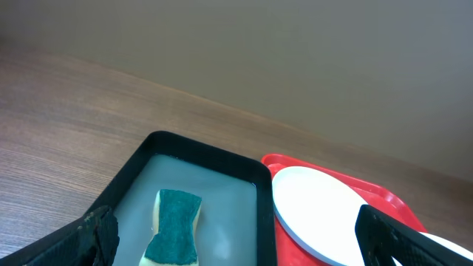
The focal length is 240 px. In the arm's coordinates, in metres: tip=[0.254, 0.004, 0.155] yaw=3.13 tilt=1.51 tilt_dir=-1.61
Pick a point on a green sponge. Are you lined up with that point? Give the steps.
Green sponge: pixel (170, 250)
Spot straight below the gripper: below the image
Gap right in the image ≈ -0.016 m
Gap up in the image ≈ 0.071 m
Image right, in the arm's axes = (cos(yaw), sin(yaw)) = (cos(3.13), sin(3.13)) = (-1.000, 0.012)
Image up, in the arm's axes = (-sin(yaw), cos(yaw)) = (-0.012, -1.000)
Move = gap right · image right + gap up · image up = -0.016 · (-1.000, 0.012) + 0.071 · (-0.012, -1.000) = (0.015, -0.071) m
New position = tip + move = (0.254, 0.004) + (0.015, -0.071) = (0.269, -0.067) m
Length of the move = √(0.015² + (-0.071)²) = 0.073 m
Lined up (within 0.02 m)? 0.073 ≥ 0.02, so no
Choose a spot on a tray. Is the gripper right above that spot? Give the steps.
Tray: pixel (293, 253)
Spot straight below the gripper: below the image
Gap right in the image ≈ 0.132 m
Gap up in the image ≈ 0.117 m
Image right, in the arm's axes = (cos(yaw), sin(yaw)) = (cos(3.13), sin(3.13)) = (-1.000, 0.012)
Image up, in the arm's axes = (-sin(yaw), cos(yaw)) = (-0.012, -1.000)
Move = gap right · image right + gap up · image up = 0.132 · (-1.000, 0.012) + 0.117 · (-0.012, -1.000) = (-0.133, -0.115) m
New position = tip + move = (0.254, 0.004) + (-0.133, -0.115) = (0.121, -0.111) m
Length of the move = √((-0.133)² + (-0.115)²) = 0.176 m
Lined up (within 0.02 m)? 0.176 ≥ 0.02, so no
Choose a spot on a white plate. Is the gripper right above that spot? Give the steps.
White plate: pixel (318, 203)
Spot straight below the gripper: below the image
Gap right in the image ≈ 0.200 m
Gap up in the image ≈ 0.220 m
Image right, in the arm's axes = (cos(yaw), sin(yaw)) = (cos(3.13), sin(3.13)) = (-1.000, 0.012)
Image up, in the arm's axes = (-sin(yaw), cos(yaw)) = (-0.012, -1.000)
Move = gap right · image right + gap up · image up = 0.200 · (-1.000, 0.012) + 0.220 · (-0.012, -1.000) = (-0.203, -0.218) m
New position = tip + move = (0.254, 0.004) + (-0.203, -0.218) = (0.051, -0.214) m
Length of the move = √((-0.203)² + (-0.218)²) = 0.298 m
Lined up (within 0.02 m)? 0.298 ≥ 0.02, so no
